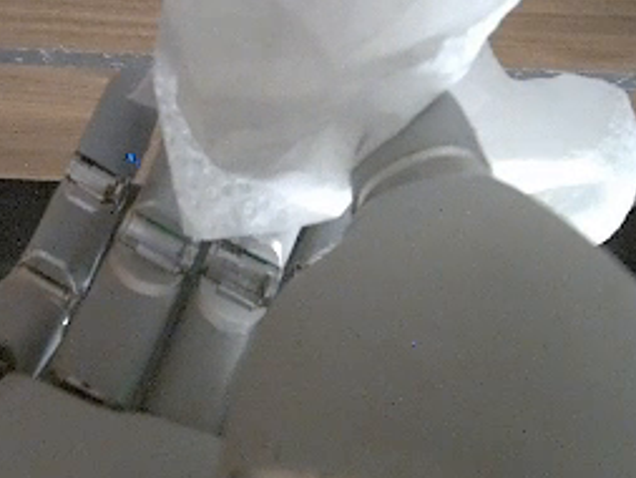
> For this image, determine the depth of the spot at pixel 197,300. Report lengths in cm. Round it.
11
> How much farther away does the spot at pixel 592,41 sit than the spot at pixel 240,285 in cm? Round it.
19
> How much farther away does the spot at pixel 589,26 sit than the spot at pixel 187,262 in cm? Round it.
18
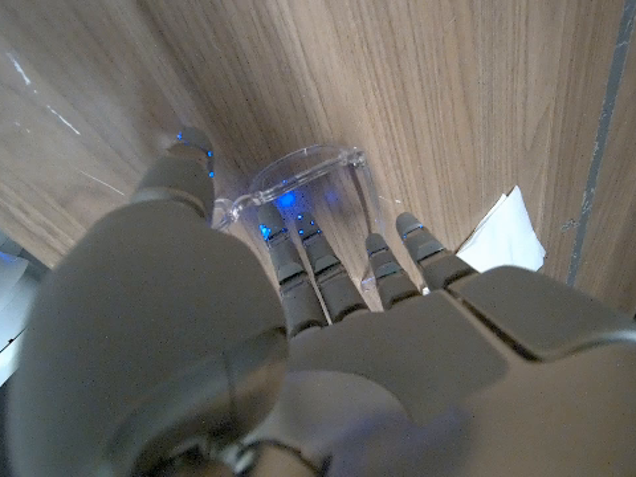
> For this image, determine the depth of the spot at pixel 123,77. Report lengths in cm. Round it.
15
